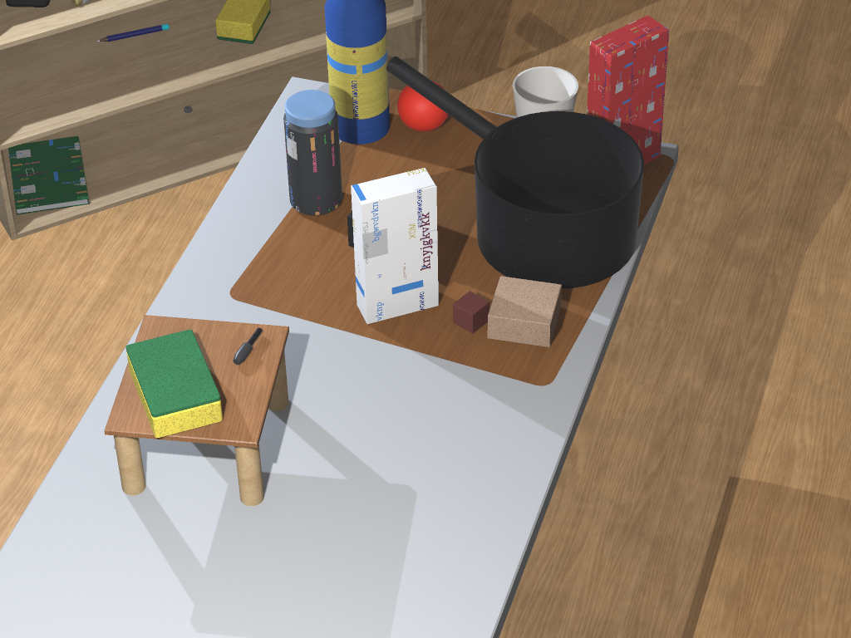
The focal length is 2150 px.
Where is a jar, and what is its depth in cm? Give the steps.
Position in the image: (312, 152)
Edge pixels: (308, 90), (317, 215)
Apparent size = √((317 - 308)² + (215 - 90)²) = 125 px
Real size ≈ 15.9 cm
Distance from the camera = focal length × real size / apparent size = 2150 × 15.9 / 125 = 273.5 cm
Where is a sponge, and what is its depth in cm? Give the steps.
Position in the image: (174, 383)
Edge pixels: (140, 396), (209, 369)
Apparent size = √((209 - 140)² + (396 - 369)²) = 74 px
Real size ≈ 7.8 cm
Distance from the camera = focal length × real size / apparent size = 2150 × 7.8 / 74 = 226.6 cm
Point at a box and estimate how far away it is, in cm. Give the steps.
Position in the image: (524, 311)
Edge pixels: (491, 306), (557, 316)
Apparent size = √((557 - 491)² + (316 - 306)²) = 67 px
Real size ≈ 7.7 cm
Distance from the camera = focal length × real size / apparent size = 2150 × 7.7 / 67 = 247.1 cm
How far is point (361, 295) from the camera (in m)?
2.498
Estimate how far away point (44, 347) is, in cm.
340.6
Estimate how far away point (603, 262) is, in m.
2.542
